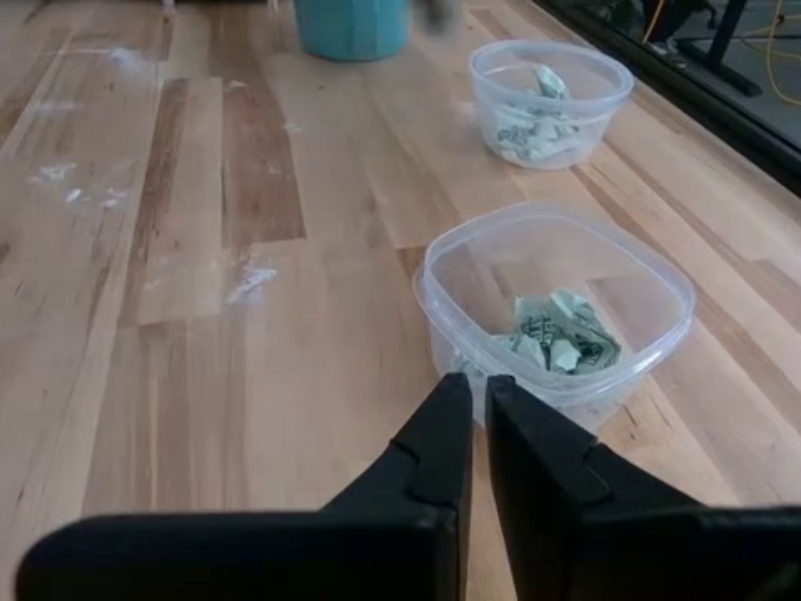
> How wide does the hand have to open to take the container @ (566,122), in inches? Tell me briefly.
The breadth of the container @ (566,122) is about 3.5 inches.
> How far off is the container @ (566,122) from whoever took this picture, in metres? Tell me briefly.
The container @ (566,122) sits 0.329 metres from the camera.
